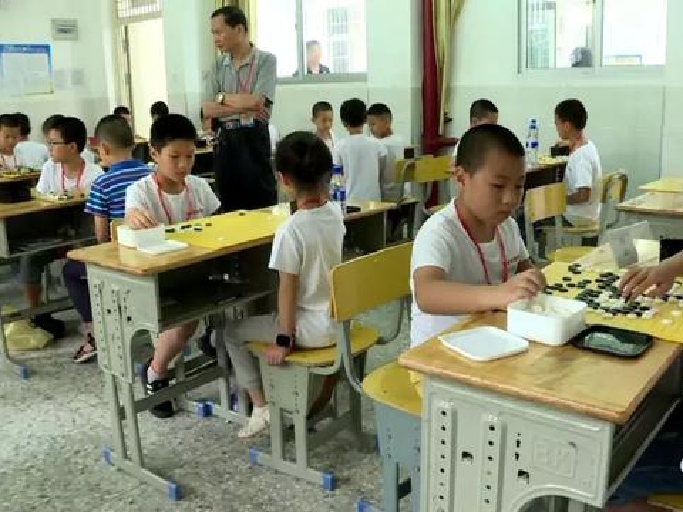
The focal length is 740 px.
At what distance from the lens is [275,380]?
243cm

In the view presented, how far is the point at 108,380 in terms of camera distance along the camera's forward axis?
2.56m

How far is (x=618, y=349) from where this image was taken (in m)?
1.34

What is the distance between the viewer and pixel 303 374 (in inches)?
92.4

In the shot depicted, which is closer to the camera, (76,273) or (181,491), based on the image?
(181,491)

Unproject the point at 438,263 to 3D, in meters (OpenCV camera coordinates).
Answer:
(0.23, 0.02, 1.73)

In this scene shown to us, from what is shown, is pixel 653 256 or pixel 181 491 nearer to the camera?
pixel 653 256

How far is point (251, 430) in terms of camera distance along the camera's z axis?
9.16ft

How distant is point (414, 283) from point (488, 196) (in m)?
0.28

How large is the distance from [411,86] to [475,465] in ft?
18.3

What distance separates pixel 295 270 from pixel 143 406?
77 centimetres

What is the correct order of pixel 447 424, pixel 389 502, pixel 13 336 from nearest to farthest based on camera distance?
pixel 447 424
pixel 389 502
pixel 13 336

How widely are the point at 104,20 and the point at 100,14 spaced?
78mm

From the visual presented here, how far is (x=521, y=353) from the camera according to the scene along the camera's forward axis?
4.49 ft

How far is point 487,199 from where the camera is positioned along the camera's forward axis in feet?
5.80

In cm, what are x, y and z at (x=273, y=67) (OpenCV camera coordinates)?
(-35, -97, 380)

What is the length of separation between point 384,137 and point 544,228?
196cm

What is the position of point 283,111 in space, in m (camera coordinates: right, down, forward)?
(-0.62, -1.55, 7.95)

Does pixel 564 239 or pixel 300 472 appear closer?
pixel 300 472

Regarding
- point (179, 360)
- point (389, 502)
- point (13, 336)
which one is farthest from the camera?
point (13, 336)

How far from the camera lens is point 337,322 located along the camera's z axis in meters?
2.05

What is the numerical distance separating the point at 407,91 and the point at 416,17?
0.64m

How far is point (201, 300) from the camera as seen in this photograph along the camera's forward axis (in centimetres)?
273
